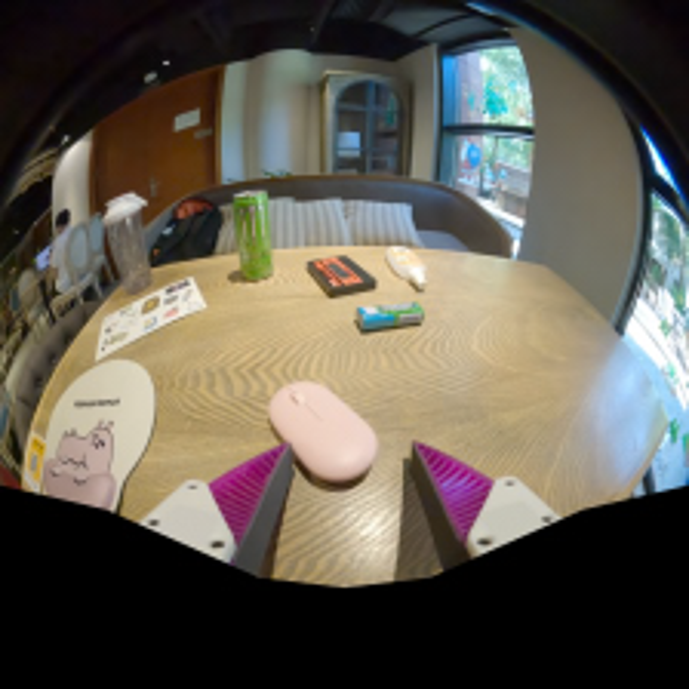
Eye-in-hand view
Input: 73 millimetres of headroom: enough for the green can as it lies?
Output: No.
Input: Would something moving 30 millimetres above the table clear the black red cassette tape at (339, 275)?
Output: Yes.
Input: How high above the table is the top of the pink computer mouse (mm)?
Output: 23
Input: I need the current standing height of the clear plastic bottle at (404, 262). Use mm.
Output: 21
